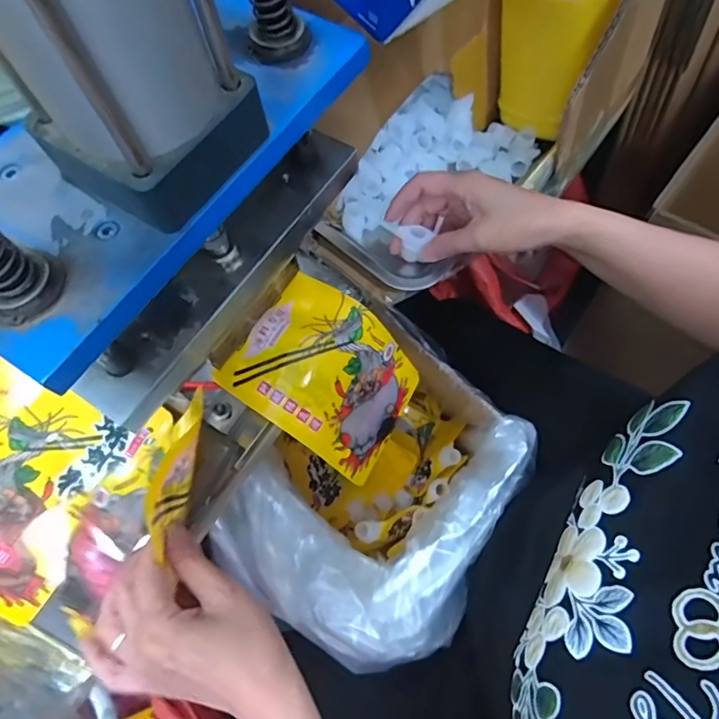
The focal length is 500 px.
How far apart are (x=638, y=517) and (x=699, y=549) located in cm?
3.1

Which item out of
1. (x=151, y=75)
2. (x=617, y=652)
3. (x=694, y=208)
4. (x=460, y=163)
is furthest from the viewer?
(x=694, y=208)

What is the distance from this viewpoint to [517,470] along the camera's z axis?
0.491 metres

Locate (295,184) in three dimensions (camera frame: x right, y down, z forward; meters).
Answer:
(-0.043, -0.117, 0.337)

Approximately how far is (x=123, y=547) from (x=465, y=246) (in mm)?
350

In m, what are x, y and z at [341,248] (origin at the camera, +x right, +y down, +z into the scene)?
(-0.017, -0.104, 0.471)

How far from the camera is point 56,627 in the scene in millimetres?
351

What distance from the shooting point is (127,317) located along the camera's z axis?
215mm

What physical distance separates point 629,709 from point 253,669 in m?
0.196

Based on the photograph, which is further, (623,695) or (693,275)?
(693,275)

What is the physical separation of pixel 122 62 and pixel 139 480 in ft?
0.971

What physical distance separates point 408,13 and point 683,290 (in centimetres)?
29.1

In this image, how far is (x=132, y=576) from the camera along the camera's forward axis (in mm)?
306

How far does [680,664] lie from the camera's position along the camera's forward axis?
0.633 ft

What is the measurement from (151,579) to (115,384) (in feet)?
0.391

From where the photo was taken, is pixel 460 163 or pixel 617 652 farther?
pixel 460 163

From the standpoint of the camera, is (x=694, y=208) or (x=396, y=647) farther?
(x=694, y=208)

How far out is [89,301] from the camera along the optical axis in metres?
0.212

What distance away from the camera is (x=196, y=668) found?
28.0 cm

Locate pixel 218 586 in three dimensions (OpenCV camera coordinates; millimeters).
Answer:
(-86, 140, 307)

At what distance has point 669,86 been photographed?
0.798 m

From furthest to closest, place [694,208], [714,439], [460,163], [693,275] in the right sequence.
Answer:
1. [694,208]
2. [460,163]
3. [693,275]
4. [714,439]

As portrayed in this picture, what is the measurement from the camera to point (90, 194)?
234 mm
